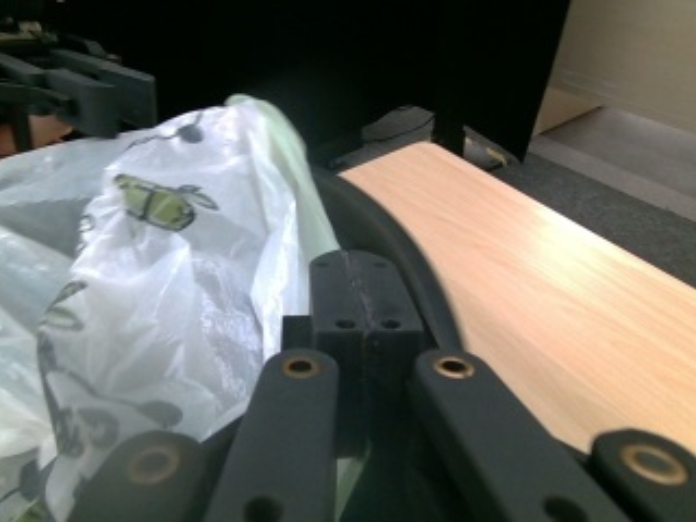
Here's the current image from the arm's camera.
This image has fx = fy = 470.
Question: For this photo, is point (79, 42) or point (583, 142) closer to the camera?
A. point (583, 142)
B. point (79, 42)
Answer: B

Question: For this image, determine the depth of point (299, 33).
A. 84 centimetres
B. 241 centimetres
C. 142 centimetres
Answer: C

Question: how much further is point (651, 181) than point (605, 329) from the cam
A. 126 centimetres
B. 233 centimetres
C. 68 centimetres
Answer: A

